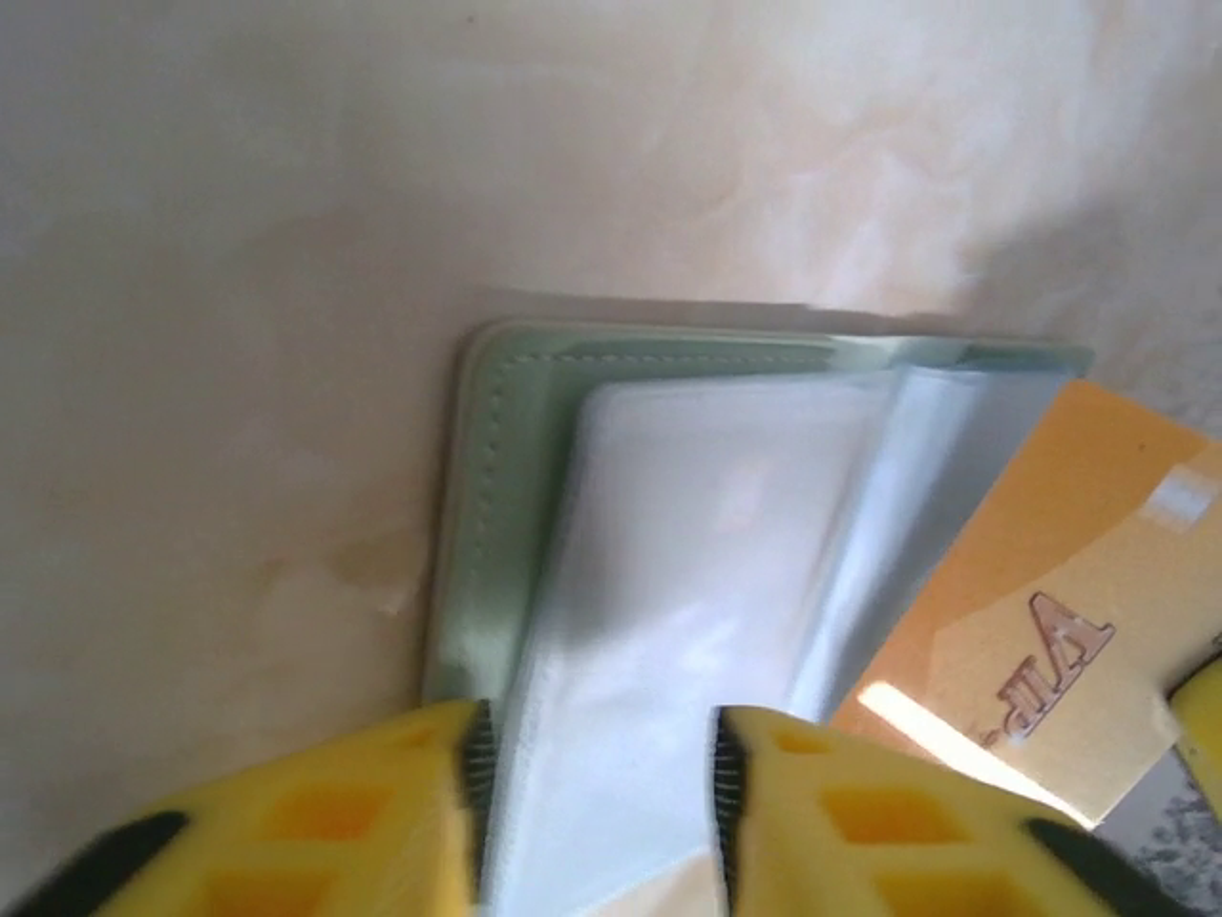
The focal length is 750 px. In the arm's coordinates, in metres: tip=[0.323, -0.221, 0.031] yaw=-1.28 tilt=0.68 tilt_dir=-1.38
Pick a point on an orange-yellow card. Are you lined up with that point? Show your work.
Orange-yellow card: at (1041, 593)
Spot straight below the gripper: (552, 685)
Offset right in the picture ≈ 0.088 m
Offset up in the picture ≈ -0.012 m (as if seen from straight overhead; perspective puts the point's pixel above the landing spot)
Picture right, in the arm's axes = (cos(yaw), sin(yaw)) = (cos(-1.28), sin(-1.28)) = (0.287, -0.958)
Picture up, in the arm's axes = (-sin(yaw), cos(yaw)) = (0.958, 0.287)
Move = offset right · picture right + offset up · picture up = 0.088 · (0.287, -0.958) + (-0.012) · (0.958, 0.287) = (0.014, -0.088) m
Goal = tip + move = (0.323, -0.221) + (0.014, -0.088) = (0.337, -0.309) m
Distance to move = √(0.014² + (-0.088)²) = 0.089 m
Lined up (within 0.02 m)? 0.089 ≥ 0.02, so no
